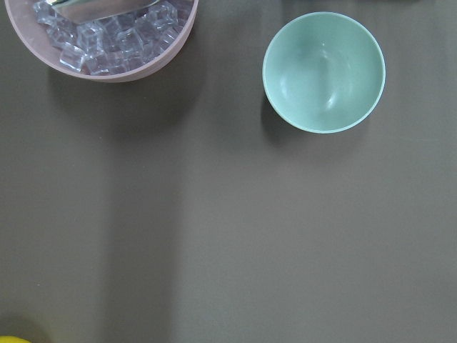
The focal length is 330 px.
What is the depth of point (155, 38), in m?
0.366
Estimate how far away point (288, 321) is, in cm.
41.6
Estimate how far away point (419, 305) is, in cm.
41.6
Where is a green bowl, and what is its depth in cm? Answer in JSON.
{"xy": [324, 67], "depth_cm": 41.5}
